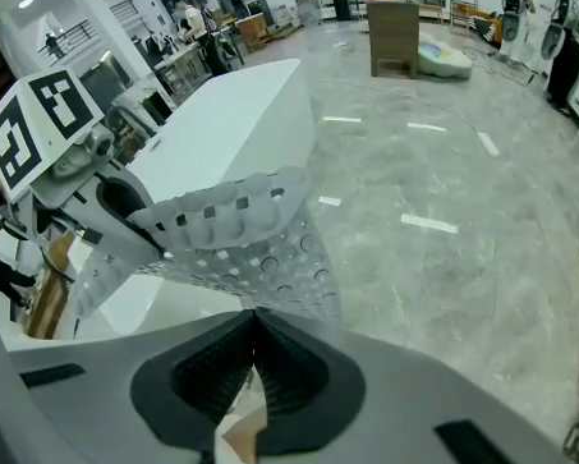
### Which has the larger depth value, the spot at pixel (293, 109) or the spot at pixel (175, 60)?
spot at pixel (175, 60)

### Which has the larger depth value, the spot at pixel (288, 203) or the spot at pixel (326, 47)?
spot at pixel (326, 47)

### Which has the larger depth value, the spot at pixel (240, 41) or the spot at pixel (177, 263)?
spot at pixel (240, 41)

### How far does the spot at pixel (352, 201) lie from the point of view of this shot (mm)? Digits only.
1065

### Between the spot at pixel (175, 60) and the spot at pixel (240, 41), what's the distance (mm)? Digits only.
2524

